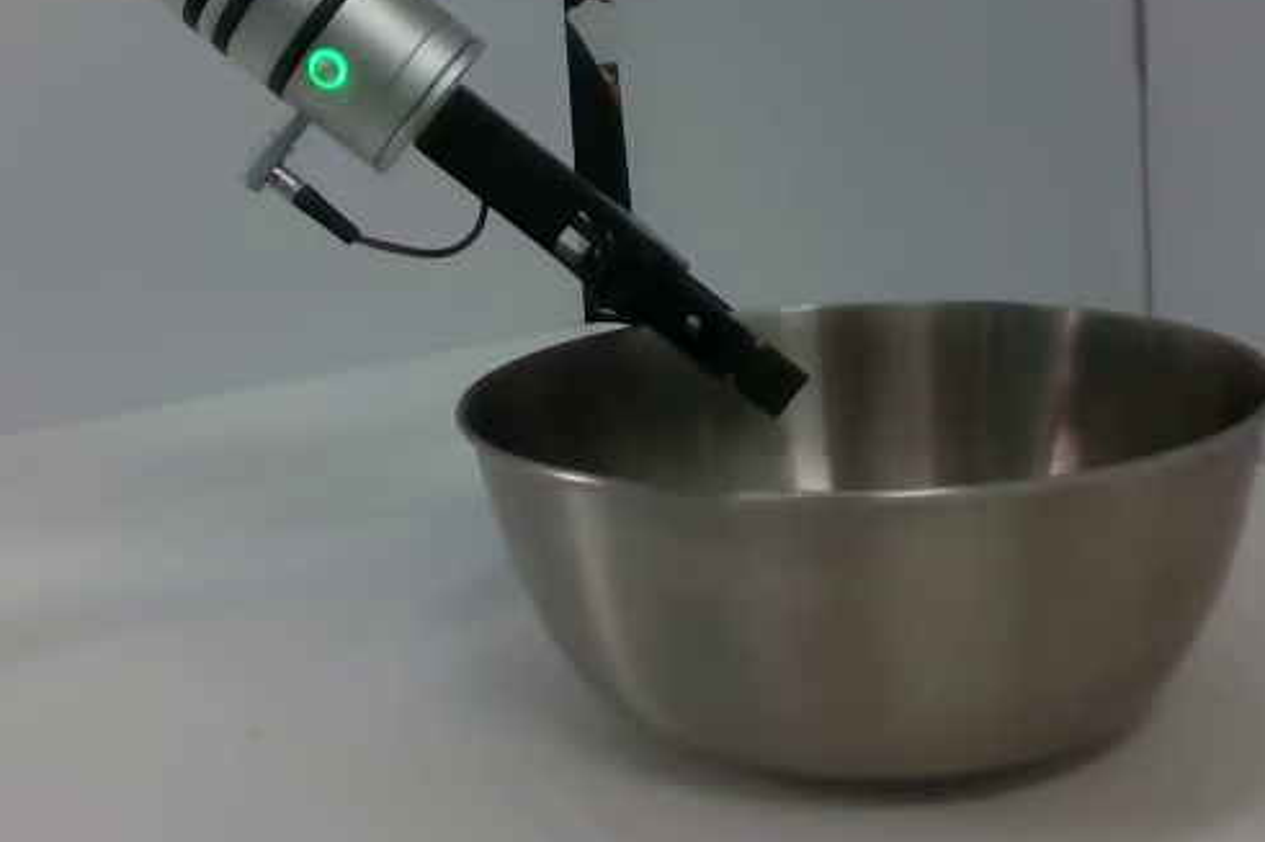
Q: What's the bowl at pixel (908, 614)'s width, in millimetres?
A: 179 millimetres or so.
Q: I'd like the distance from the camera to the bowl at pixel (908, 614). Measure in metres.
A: Maybe 0.350 metres.
